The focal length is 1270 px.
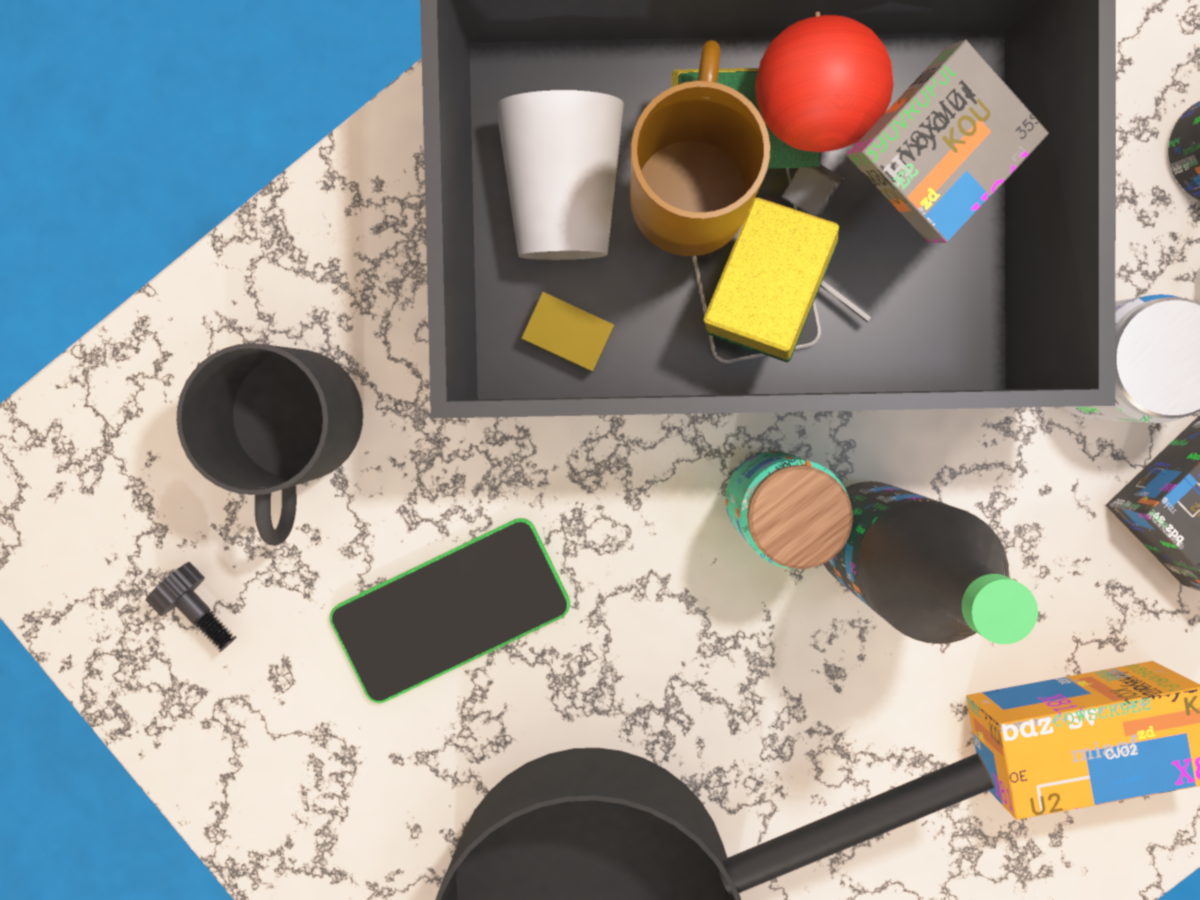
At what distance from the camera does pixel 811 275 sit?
0.766 m

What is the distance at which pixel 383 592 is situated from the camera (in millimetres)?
876

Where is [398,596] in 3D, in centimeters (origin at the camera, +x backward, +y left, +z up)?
(-87.6, 13.9, -10.1)

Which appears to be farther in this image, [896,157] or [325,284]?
[325,284]

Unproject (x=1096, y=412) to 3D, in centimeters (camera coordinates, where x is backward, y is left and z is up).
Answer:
(-82.0, -32.0, 2.4)

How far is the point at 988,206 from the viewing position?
86.6 cm

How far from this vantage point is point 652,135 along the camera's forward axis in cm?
73.1

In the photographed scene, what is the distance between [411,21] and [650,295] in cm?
83.6

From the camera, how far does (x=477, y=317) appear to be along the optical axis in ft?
2.861

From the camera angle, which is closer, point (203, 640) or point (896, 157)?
point (896, 157)

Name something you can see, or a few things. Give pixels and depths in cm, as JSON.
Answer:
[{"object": "mug", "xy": [697, 163], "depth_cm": 77.9}, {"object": "block", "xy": [568, 331], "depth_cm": 84.8}]

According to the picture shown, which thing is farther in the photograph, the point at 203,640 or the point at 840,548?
the point at 203,640

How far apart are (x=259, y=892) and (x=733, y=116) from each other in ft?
2.024

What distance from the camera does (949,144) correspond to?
28.14 inches

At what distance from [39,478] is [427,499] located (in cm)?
27.0

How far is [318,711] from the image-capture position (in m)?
0.889

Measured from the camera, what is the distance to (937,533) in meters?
0.668

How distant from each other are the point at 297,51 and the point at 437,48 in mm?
933
